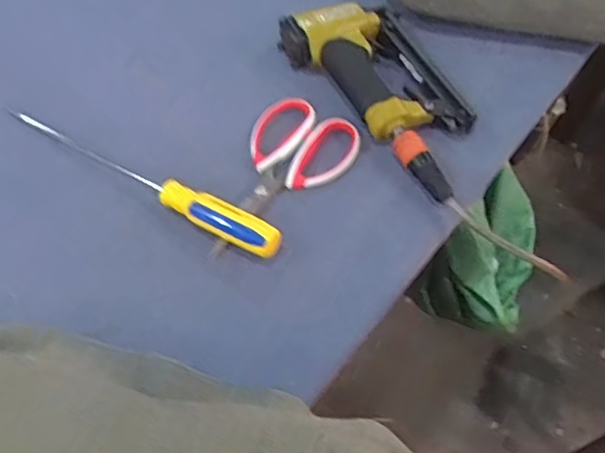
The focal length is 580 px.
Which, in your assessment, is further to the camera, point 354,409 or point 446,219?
point 354,409

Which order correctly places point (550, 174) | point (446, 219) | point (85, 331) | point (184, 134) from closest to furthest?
1. point (85, 331)
2. point (446, 219)
3. point (184, 134)
4. point (550, 174)

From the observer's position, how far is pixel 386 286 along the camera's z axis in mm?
498

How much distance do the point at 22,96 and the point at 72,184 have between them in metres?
0.124

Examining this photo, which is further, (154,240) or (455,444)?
(455,444)

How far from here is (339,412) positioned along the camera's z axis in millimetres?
1115

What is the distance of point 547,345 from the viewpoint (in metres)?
1.237

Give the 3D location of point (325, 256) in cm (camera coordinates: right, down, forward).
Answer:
(2.1, 2.7, 51.2)

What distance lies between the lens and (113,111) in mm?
597

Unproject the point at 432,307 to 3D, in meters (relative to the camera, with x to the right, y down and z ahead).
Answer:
(0.205, 0.129, 0.896)

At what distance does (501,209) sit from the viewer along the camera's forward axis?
80.2cm

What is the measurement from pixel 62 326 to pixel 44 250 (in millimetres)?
76

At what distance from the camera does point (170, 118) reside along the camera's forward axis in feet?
1.965

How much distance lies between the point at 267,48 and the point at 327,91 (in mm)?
89

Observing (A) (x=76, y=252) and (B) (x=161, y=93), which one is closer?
(A) (x=76, y=252)

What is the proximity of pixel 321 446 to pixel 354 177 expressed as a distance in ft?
0.873

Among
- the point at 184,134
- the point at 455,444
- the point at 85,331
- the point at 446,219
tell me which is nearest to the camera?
the point at 85,331

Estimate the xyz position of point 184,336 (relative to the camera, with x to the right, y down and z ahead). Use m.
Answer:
(-0.094, 0.088, 0.465)

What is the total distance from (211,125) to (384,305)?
255 millimetres

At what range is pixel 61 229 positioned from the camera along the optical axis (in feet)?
1.686

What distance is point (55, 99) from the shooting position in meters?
0.594

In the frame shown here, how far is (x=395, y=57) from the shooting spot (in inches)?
25.21

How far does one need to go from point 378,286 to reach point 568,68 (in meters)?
0.377
